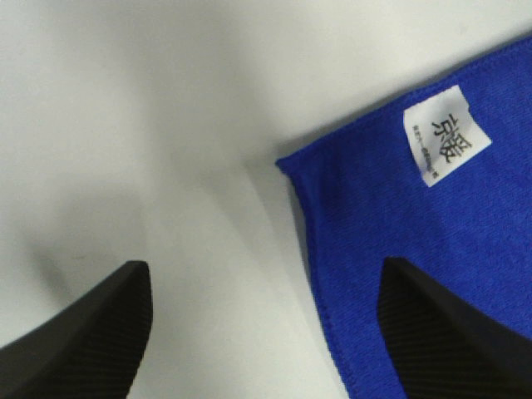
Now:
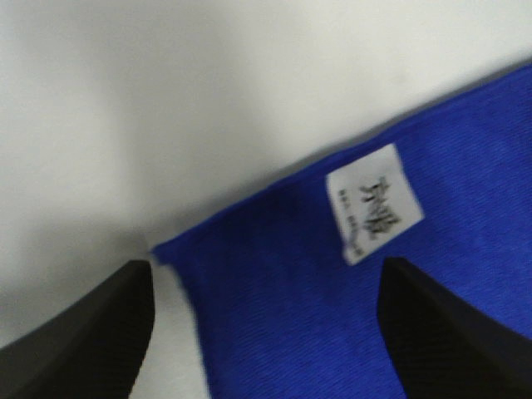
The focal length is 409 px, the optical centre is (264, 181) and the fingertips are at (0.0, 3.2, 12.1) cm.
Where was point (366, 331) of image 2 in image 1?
[437, 249]
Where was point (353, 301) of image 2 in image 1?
[426, 223]
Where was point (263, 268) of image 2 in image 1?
[353, 192]
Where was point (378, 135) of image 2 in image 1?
[446, 78]
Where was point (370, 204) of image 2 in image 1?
[441, 136]
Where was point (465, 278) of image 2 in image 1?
[522, 206]
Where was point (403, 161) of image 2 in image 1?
[468, 101]
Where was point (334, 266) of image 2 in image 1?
[410, 192]
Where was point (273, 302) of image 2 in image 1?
[360, 221]
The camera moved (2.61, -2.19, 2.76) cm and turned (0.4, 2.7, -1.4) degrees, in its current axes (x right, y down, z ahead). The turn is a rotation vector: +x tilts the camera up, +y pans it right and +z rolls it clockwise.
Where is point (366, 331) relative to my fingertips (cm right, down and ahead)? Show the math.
Same point in image 1: (437, 249)
Lens distortion: small
Without the rotation = (437, 249) rotated by (-0.4, -2.7, 1.4) degrees = (413, 255)
Parallax in y = 255 - 331 = -76 px
Pixels from centre = 255 - 181 = 74 px
Depth = (focal length × move down - pixels from centre × move ahead) / parallax = (409 × (-2.19) - 74 × 2.76) / (-76) = (-895.71 - 204.24) / (-76) = -1099.95 / (-76) = 14.5 cm
Right of the camera = (x - centre x) × depth / focal length = (366 - 264) × 14.5 / 409 = 3.6 cm
Down from the camera = (y - centre y) × depth / focal length = (331 - 181) × 14.5 / 409 = 5.3 cm
From the fingertips = (right, down, depth) - fingertips = (3.6, 5.3, 14.5) - (0.0, 3.2, 12.1) = (3.6, 2.1, 2.4) cm
Between the fingers? no
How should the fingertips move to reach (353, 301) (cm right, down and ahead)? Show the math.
Same point in image 1: (426, 223)
Lens distortion: small
Without the rotation = (426, 223) rotated by (-0.4, -2.7, 1.4) degrees = (403, 229)
Parallax in y = 229 - 301 = -72 px
Pixels from centre = 229 - 181 = 48 px
Depth = (focal length × move down - pixels from centre × move ahead) / parallax = (409 × (-2.19) - 48 × 2.76) / (-72) = (-895.71 - 132.48) / (-72) = -1028.19 / (-72) = 14.3 cm
Right of the camera = (x - centre x) × depth / focal length = (353 - 264) × 14.3 / 409 = 3.1 cm
Down from the camera = (y - centre y) × depth / focal length = (301 - 181) × 14.3 / 409 = 4.2 cm
From the fingertips = (right, down, depth) - fingertips = (3.1, 4.2, 14.3) - (0.0, 3.2, 12.1) = (3.1, 1.0, 2.2) cm
Between the fingers? no
